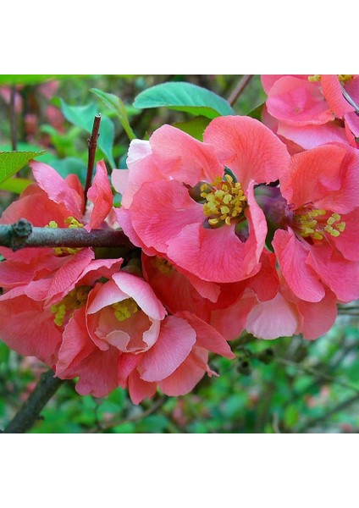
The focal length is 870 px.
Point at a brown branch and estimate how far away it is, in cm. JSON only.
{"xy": [91, 154], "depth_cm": 21.8}
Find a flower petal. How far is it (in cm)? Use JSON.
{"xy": [248, 149], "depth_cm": 19.2}
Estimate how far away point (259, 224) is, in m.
0.179
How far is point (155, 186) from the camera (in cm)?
19.3
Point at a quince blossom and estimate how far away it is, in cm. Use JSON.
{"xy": [201, 196], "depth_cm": 20.2}
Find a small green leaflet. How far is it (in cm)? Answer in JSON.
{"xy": [184, 99], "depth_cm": 23.0}
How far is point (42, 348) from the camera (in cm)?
20.8
